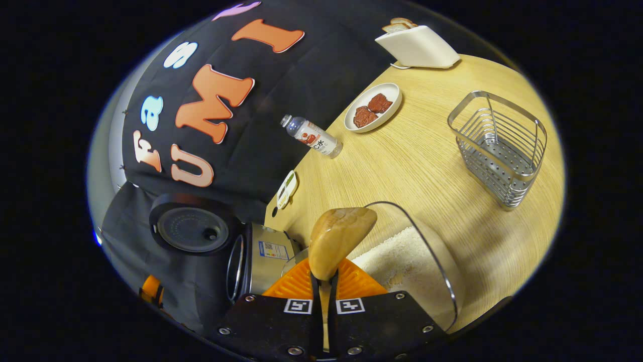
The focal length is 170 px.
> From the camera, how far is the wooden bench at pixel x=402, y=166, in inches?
10.4 inches
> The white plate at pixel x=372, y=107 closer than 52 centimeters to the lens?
yes
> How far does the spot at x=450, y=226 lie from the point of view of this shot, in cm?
14.9 centimeters
